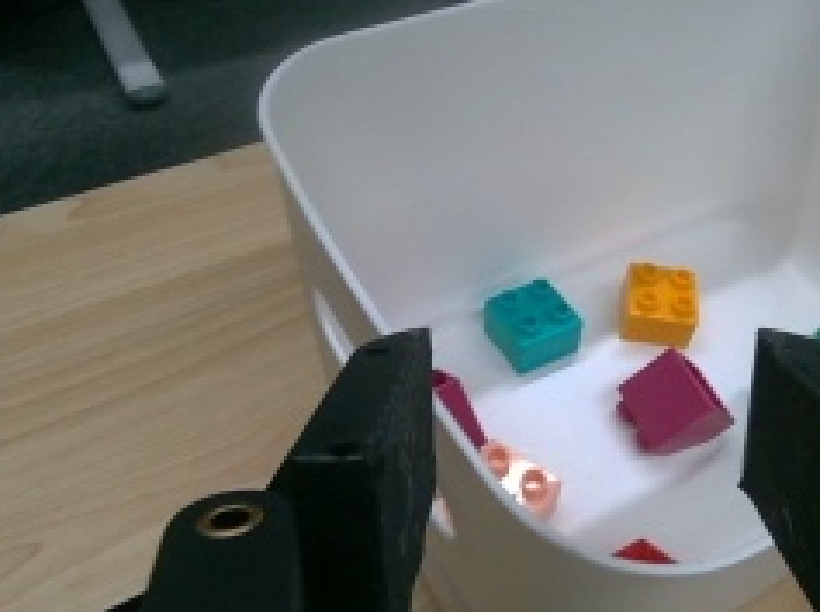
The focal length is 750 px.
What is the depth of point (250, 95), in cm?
144.9
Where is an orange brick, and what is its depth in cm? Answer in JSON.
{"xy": [662, 302], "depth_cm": 33.5}
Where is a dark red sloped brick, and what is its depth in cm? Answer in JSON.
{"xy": [672, 402], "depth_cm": 29.8}
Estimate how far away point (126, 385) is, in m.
0.308
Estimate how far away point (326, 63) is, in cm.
21.5
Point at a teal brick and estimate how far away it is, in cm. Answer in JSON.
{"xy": [531, 319], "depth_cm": 31.8}
